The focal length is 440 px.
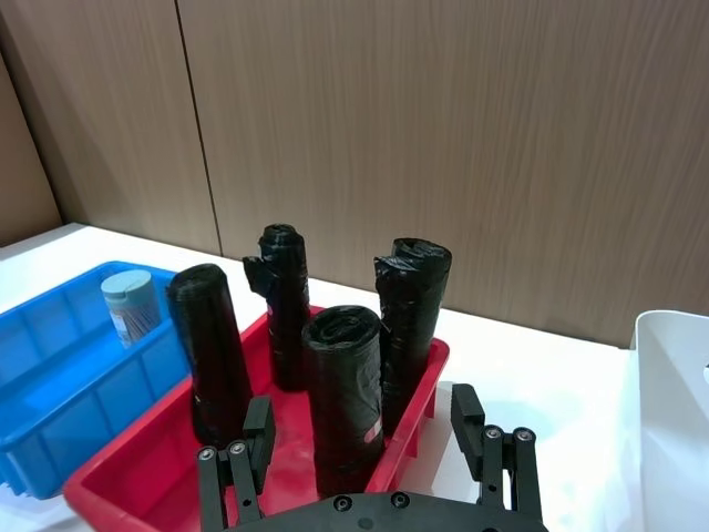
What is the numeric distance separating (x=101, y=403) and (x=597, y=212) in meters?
0.487

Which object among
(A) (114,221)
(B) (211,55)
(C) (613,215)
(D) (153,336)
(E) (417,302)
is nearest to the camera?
(E) (417,302)

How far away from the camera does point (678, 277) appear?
1.394ft

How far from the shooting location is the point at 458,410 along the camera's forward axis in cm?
15.0

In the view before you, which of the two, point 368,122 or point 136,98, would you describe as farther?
point 136,98

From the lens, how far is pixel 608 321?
1.556 feet

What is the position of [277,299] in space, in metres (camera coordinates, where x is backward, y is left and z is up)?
(-0.378, 0.065, -0.029)

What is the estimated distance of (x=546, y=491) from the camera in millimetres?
331

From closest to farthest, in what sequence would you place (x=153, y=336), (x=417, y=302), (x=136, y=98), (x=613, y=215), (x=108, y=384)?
(x=417, y=302), (x=108, y=384), (x=153, y=336), (x=613, y=215), (x=136, y=98)

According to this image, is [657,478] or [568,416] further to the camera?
[568,416]

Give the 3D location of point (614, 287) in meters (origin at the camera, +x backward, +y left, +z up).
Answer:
(-0.456, -0.276, -0.022)

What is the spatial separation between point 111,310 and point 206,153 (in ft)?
0.912

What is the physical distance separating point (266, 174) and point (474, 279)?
30.9 cm

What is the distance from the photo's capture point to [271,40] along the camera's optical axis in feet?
1.671

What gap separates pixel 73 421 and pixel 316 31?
1.459ft

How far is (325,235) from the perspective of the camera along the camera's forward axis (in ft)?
1.960

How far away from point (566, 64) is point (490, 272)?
227mm

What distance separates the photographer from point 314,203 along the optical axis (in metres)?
0.582

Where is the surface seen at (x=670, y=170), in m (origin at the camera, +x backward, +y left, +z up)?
(-0.390, -0.288, 0.087)

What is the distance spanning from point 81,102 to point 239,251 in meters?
0.355

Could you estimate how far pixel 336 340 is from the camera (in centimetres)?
23.5

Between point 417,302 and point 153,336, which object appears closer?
point 417,302

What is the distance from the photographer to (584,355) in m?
0.469
